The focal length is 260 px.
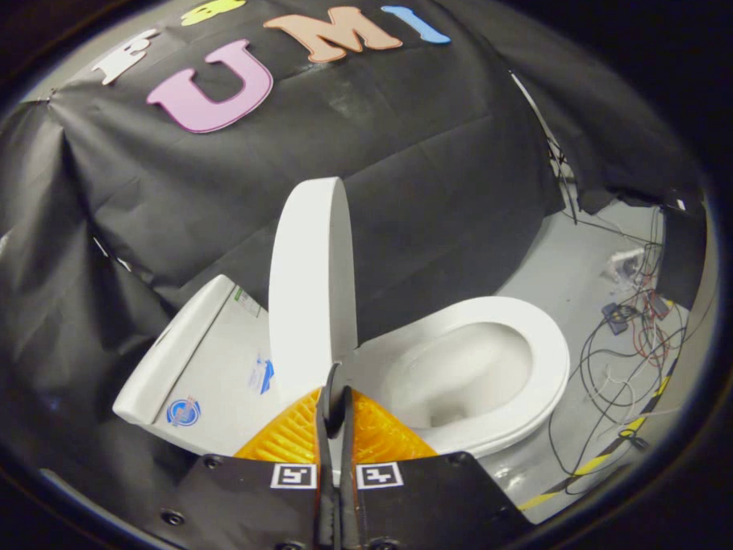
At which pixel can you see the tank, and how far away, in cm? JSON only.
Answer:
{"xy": [197, 368], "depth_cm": 26.5}

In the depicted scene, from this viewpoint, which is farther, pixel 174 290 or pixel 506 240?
pixel 506 240

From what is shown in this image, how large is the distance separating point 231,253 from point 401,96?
661 mm

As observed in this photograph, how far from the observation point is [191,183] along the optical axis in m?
0.507

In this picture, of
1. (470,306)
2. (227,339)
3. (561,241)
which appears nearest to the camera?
(227,339)

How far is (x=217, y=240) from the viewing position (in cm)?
57.6

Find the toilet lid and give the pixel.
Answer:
(311, 283)

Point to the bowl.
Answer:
[463, 376]

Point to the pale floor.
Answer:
[568, 271]

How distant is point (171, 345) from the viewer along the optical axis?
25.2 centimetres

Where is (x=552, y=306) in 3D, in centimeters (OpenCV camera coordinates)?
(63.1, 10.9, 72.2)

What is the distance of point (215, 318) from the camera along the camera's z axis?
0.352 metres

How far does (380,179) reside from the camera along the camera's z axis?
2.064ft

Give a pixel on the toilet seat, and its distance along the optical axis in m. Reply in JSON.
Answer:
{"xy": [547, 368], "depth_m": 0.284}

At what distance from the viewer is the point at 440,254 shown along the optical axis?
30.25 inches

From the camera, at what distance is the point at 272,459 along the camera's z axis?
0.217ft

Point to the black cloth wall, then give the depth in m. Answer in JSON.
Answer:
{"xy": [140, 198], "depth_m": 0.465}

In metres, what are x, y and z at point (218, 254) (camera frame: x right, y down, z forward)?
(-0.368, -0.064, 0.586)

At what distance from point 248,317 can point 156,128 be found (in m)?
0.626

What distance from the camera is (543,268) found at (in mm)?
897

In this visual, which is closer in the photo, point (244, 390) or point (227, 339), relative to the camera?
point (244, 390)

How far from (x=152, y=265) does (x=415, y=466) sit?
28.71 inches

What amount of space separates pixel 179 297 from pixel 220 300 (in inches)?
11.57
